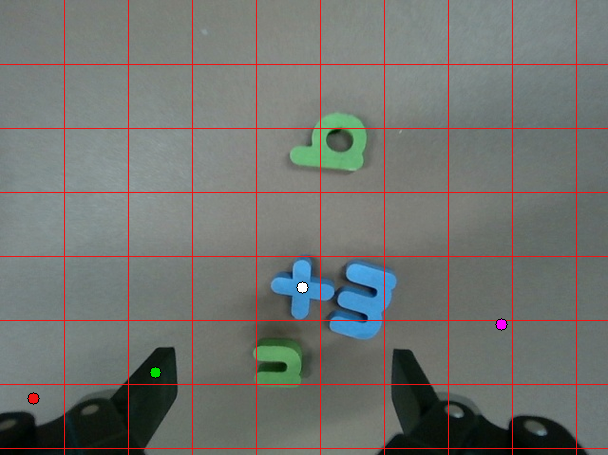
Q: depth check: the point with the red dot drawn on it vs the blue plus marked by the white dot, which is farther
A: point with the red dot drawn on it
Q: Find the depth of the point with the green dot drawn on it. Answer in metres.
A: 0.130
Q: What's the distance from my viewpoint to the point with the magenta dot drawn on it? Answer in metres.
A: 0.180
